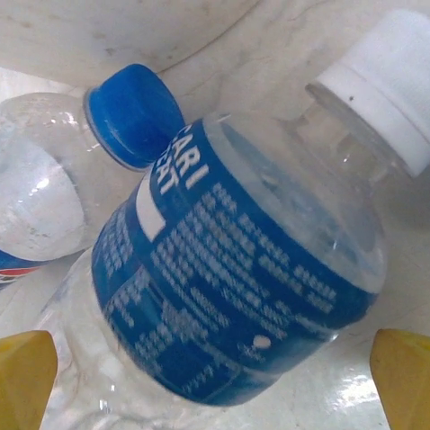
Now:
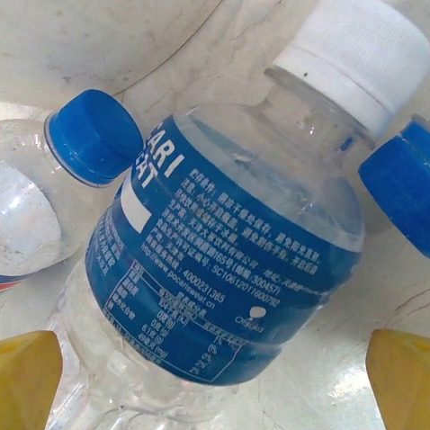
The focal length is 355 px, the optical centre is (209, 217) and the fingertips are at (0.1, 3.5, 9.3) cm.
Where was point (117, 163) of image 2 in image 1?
[159, 145]
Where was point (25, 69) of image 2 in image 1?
[70, 36]
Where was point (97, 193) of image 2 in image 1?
[132, 178]
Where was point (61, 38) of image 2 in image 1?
[114, 2]
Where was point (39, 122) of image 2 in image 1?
[76, 98]
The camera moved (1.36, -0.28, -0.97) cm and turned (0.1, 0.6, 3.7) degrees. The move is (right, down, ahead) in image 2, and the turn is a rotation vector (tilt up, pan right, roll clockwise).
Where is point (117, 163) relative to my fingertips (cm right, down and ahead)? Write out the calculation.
In image 1: (159, 145)
Lens distortion: small
Corrected for the turn = (159, 145) rotated by (-0.1, -0.6, -3.7) degrees = (151, 149)
Parallax in x = 151 - 117 = 34 px
Pixels from centre = 151 - 209 = -58 px
Depth = (focal length * move right - pixels from centre * move ahead) / parallax = (355 * 1.36 - (-58) * (-0.97)) / 34 = (482.8 - 56.26) / 34 = 426.54 / 34 = 12.5 cm
Right of the camera = (x - centre x) * depth / focal length = (117 - 209) * 12.5 / 355 = -3.2 cm
Down from the camera = (y - centre y) * depth / focal length = (163 - 217) * 12.5 / 355 = -1.9 cm
Offset = (right, down, depth) - fingertips = (-3.2, -1.9, 12.5) - (0.1, 3.5, 9.3) = (-3.3, -5.4, 3.2) cm
Between the fingers? no
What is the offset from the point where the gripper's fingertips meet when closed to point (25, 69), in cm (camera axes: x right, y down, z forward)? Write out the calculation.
In image 1: (70, 36)
Lens distortion: small
Corrected for the turn = (70, 36) rotated by (-0.1, -0.6, -3.7) degrees = (54, 45)
Parallax in x = 54 - 25 = 29 px
Pixels from centre = 54 - 209 = -155 px
Depth = (focal length * move right - pixels from centre * move ahead) / parallax = (355 * 1.36 - (-155) * (-0.97)) / 29 = (482.8 - 150.35) / 29 = 332.45 / 29 = 11.5 cm
Right of the camera = (x - centre x) * depth / focal length = (25 - 209) * 11.5 / 355 = -6.0 cm
Down from the camera = (y - centre y) * depth / focal length = (69 - 217) * 11.5 / 355 = -4.8 cm
Offset = (right, down, depth) - fingertips = (-6.0, -4.8, 11.5) - (0.1, 3.5, 9.3) = (-6.1, -8.3, 2.2) cm
Between the fingers? no
